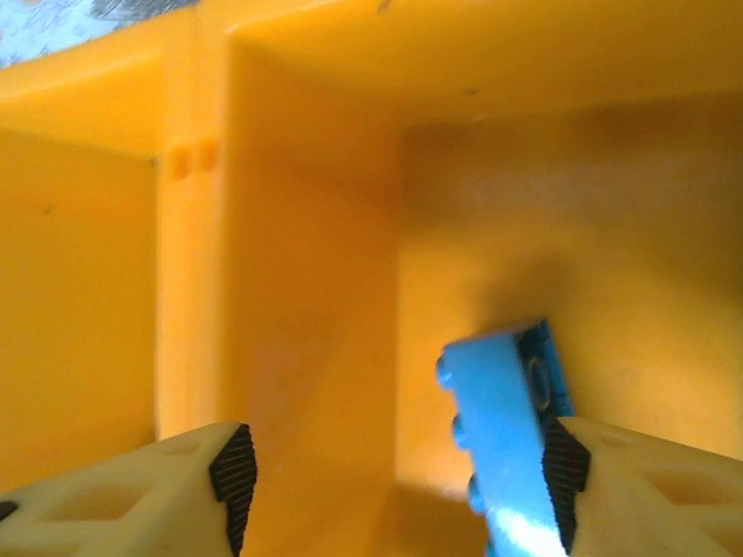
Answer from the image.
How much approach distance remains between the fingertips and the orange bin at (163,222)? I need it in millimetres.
30 millimetres.
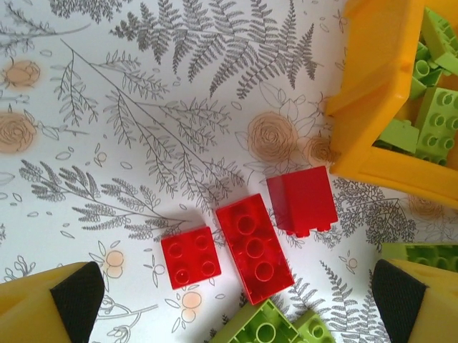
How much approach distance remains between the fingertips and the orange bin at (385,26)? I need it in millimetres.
137 millimetres.
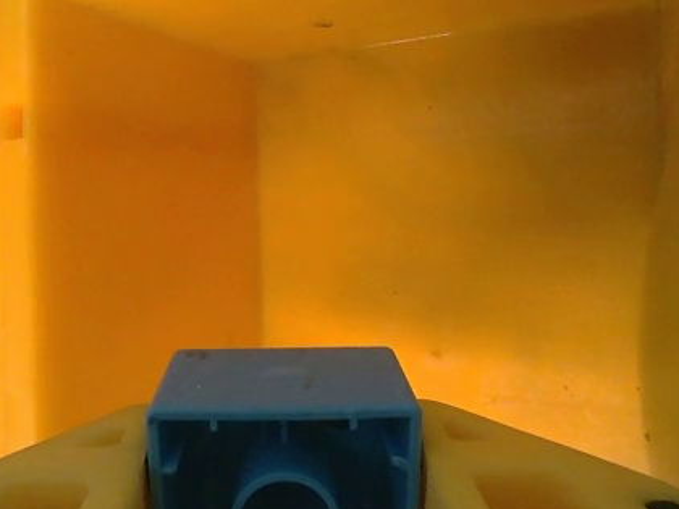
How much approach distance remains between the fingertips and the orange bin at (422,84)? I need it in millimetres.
82 millimetres.
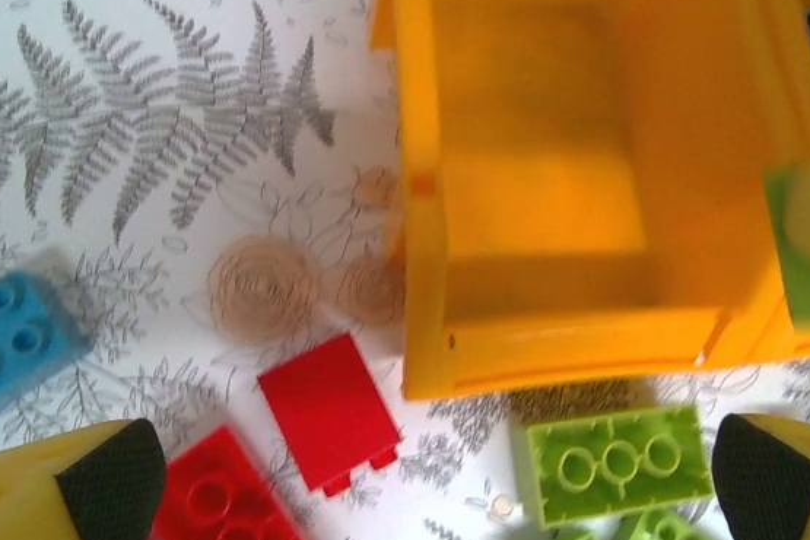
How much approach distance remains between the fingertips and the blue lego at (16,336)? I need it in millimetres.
72 millimetres.
